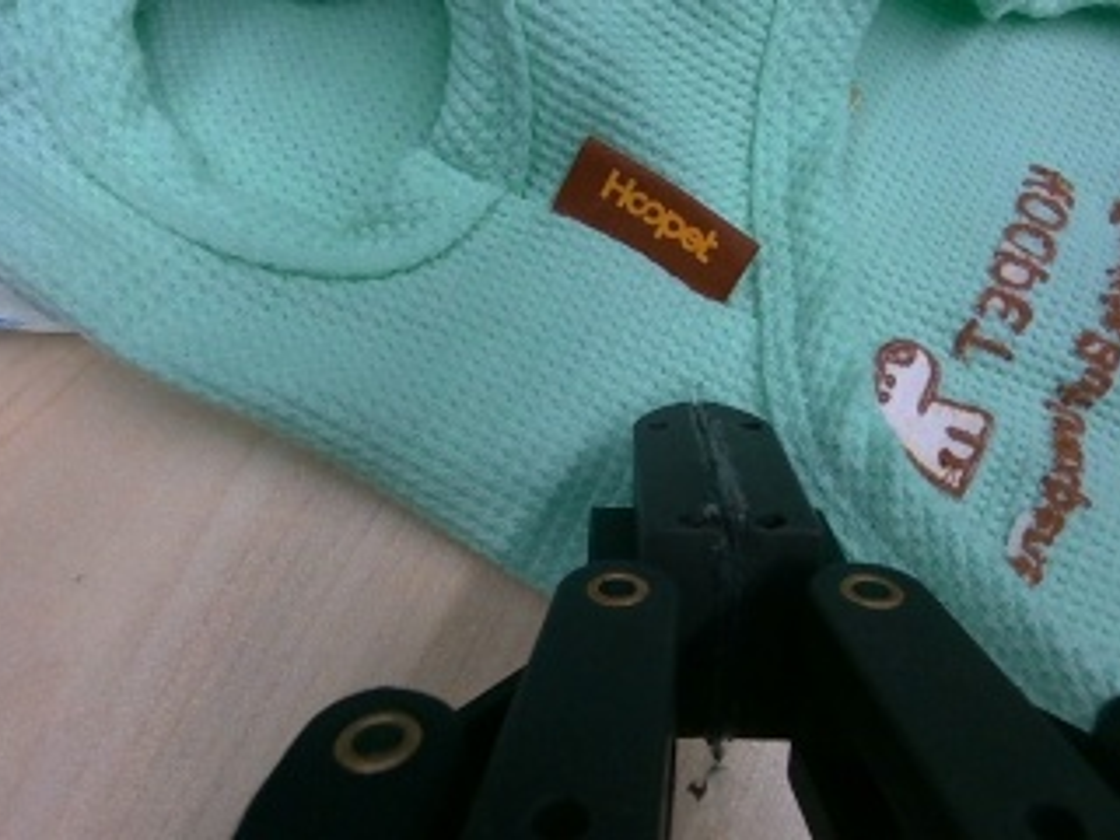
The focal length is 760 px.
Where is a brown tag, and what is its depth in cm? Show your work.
Pixel: (617, 197)
Edges: (572, 172), (742, 270)
Size in pixels = √((742 - 572)² + (270 - 172)²) = 196 px
True size ≈ 2.7 cm
Distance = focal length · true size / size in pixels = 760 · 2.7 / 196 = 10.5 cm
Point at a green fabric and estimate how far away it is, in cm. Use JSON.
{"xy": [257, 176], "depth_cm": 9.8}
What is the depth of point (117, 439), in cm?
10.8
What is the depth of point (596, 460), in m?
0.096
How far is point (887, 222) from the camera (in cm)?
11.9
